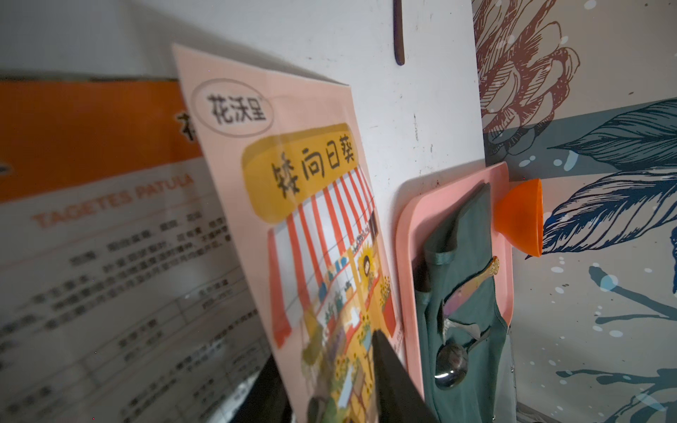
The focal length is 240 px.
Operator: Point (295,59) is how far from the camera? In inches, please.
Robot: 4.5 in
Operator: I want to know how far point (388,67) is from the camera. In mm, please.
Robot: 174 mm
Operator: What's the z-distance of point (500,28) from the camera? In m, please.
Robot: 0.370 m
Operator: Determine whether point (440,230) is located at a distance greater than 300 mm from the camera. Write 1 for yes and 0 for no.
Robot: 0
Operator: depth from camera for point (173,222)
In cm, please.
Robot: 7.3 cm
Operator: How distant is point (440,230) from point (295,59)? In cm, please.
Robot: 16.9 cm
